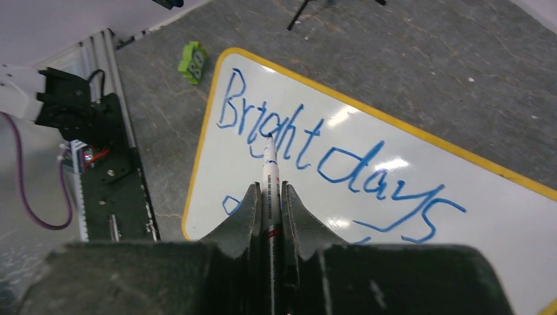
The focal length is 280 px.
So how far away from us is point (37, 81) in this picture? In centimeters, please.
approx. 39.4 centimeters
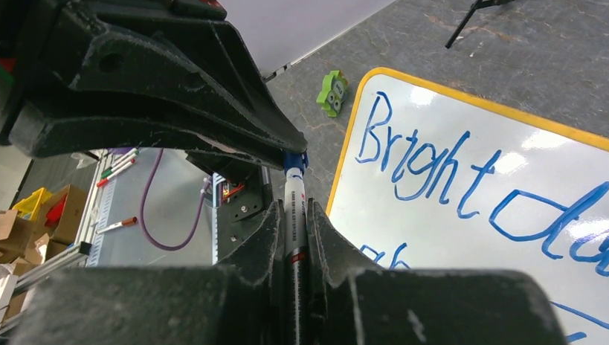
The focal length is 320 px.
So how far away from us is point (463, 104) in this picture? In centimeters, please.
approx. 22.5 centimeters
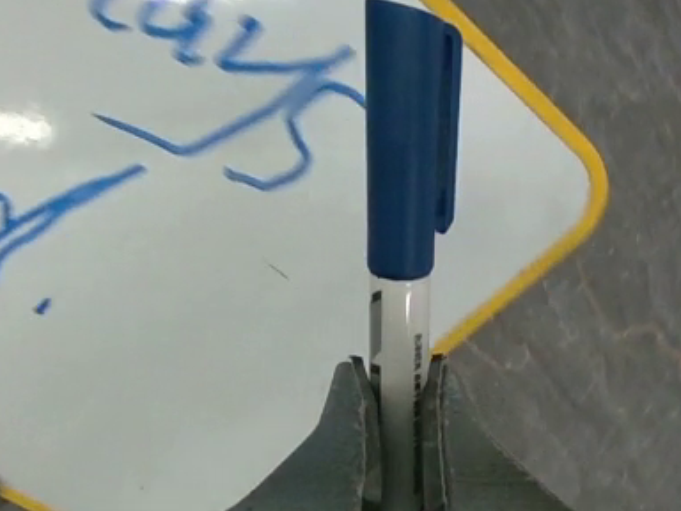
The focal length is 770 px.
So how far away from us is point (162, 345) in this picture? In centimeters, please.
approx. 29.6 centimeters
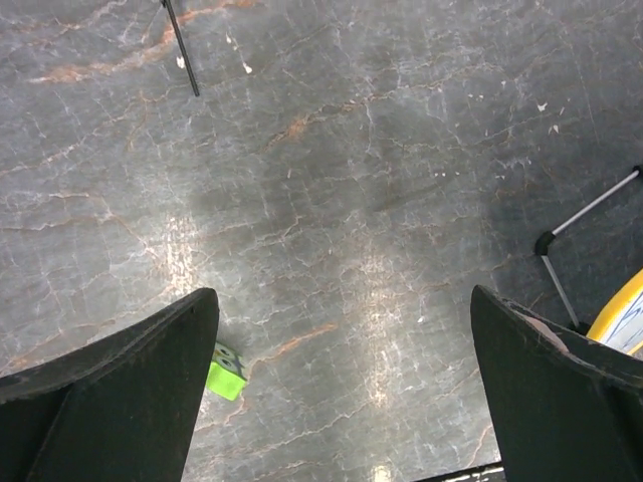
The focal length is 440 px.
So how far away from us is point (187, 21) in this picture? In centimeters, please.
approx. 32.4 centimeters
